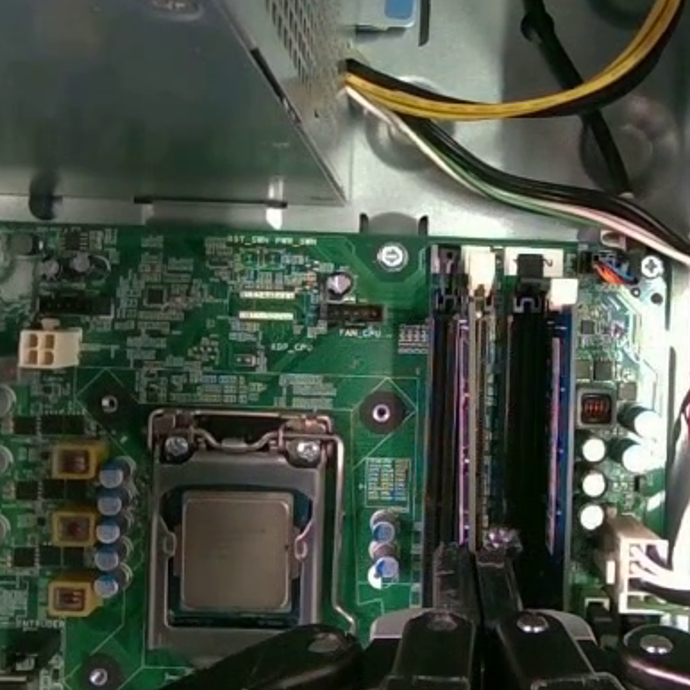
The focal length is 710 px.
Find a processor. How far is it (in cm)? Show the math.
Position in the image: (236, 547)
Opposite edges: (235, 492), (235, 615)
Span in the image = 615 − 492 = 123 px
Real span ≈ 3.3 cm
Depth = focal length × real span / span in the image = 710 × 3.3 / 123 = 19.0 cm
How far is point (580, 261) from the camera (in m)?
0.199
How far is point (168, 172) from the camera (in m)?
0.162
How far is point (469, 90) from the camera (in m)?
0.210
